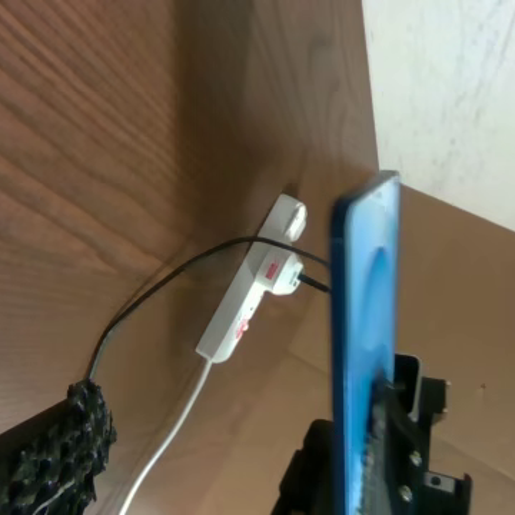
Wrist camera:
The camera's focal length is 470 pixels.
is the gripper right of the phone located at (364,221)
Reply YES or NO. NO
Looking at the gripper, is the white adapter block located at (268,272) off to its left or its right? It's left for the white adapter block located at (268,272).
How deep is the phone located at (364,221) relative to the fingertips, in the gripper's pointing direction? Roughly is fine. 9 centimetres in the pointing direction.
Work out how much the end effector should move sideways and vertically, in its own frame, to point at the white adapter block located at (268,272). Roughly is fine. In the gripper frame, pointing the fingers straight at the white adapter block located at (268,272) calls for a shift of 6 centimetres left and 17 centimetres down.
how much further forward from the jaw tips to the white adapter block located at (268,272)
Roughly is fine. Still 38 centimetres.
